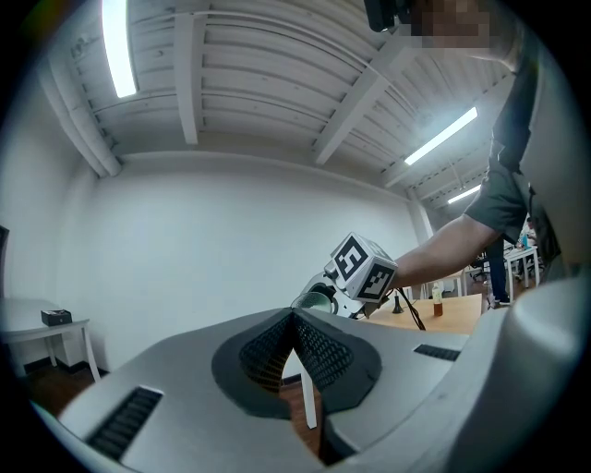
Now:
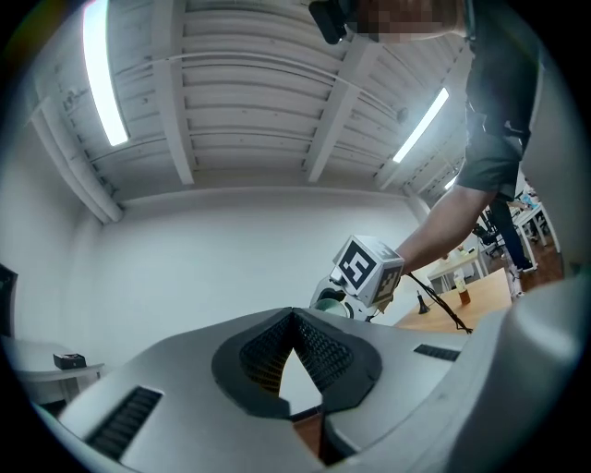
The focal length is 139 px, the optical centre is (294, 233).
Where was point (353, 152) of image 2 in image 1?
[367, 144]
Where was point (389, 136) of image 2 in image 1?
[406, 136]
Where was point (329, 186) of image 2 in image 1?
[335, 171]
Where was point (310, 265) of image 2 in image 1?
[301, 246]
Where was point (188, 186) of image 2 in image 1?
[192, 146]
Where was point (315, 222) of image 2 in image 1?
[314, 204]
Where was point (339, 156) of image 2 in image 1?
[352, 144]
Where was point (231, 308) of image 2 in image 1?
[218, 274]
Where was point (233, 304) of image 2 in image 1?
[221, 271]
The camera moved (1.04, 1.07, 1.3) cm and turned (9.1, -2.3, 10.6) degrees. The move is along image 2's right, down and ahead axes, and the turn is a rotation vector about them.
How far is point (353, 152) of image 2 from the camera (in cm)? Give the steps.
In image 1: (367, 144)
Lens distortion: too large to triangulate
Depth ≈ 186.6 cm
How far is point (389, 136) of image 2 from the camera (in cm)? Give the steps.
In image 1: (406, 136)
Lens distortion: too large to triangulate
Depth ≈ 166.7 cm
